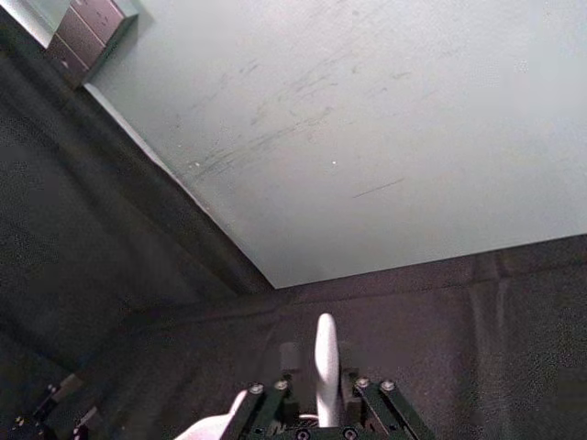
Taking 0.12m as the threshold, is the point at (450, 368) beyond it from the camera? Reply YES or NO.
YES
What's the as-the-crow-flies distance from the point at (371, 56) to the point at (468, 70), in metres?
Around 0.148m, point to point.
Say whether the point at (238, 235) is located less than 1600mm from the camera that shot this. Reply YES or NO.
YES
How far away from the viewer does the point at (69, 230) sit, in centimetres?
Estimated at 84.1cm.
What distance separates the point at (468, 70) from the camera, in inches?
It's 21.5in away.
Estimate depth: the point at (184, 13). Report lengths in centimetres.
64.6cm.
